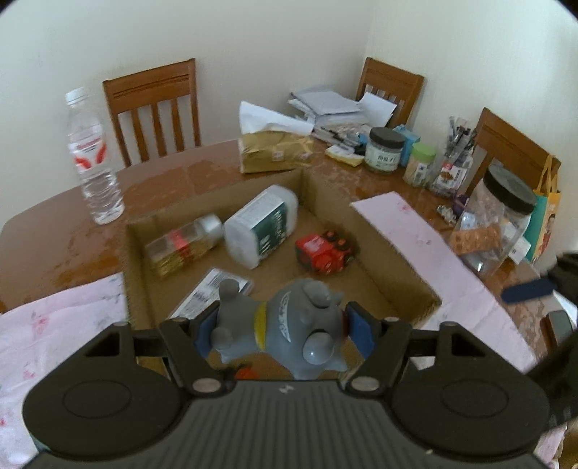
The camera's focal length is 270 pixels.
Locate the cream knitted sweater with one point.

not in the image

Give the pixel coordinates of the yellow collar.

(x=261, y=326)

